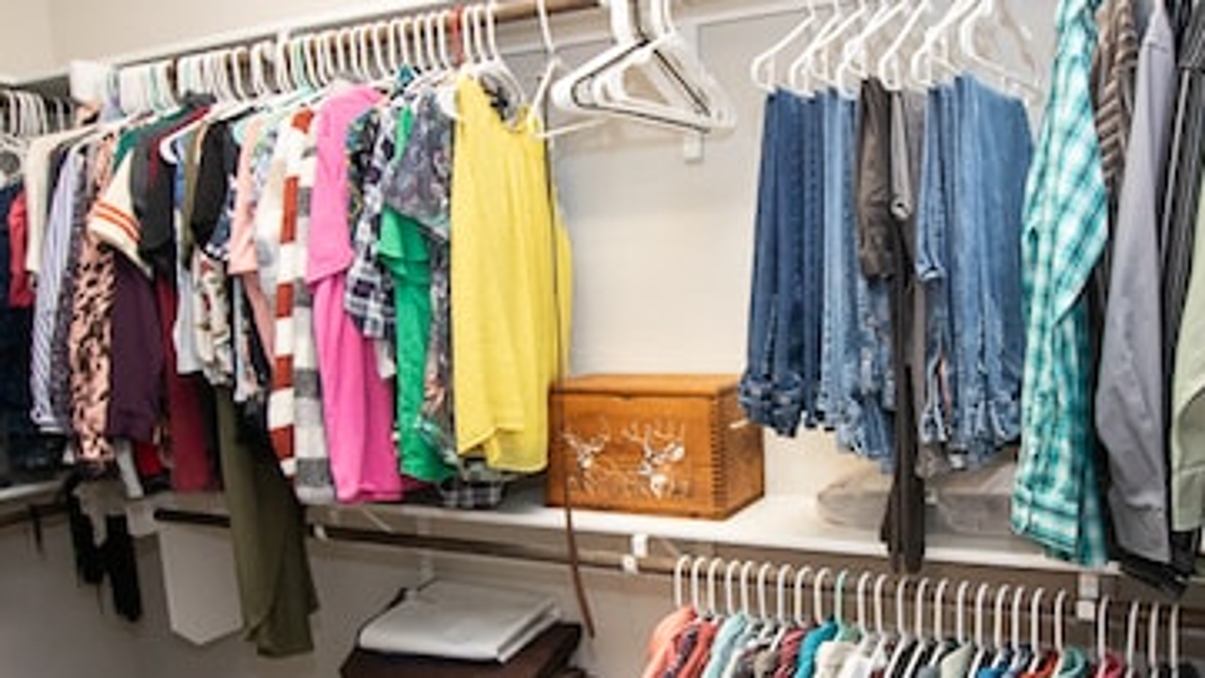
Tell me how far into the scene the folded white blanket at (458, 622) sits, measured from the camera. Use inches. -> Roughly 91.3 in.
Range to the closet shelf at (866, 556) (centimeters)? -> It's roughly 199.1 cm from the lens.
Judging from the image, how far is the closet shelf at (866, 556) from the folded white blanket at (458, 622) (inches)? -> approx 33.2 in
